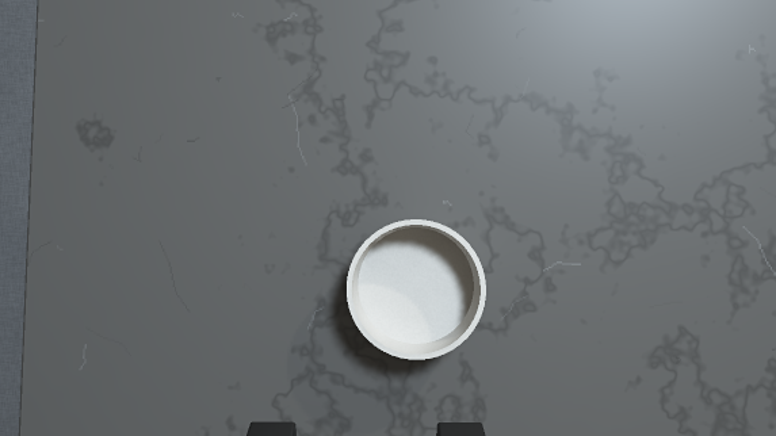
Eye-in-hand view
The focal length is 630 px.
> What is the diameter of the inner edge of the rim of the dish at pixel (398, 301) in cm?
4.7
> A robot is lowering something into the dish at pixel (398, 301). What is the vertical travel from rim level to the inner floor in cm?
1.4
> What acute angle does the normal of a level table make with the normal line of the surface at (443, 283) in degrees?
0
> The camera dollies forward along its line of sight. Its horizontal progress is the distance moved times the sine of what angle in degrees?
2
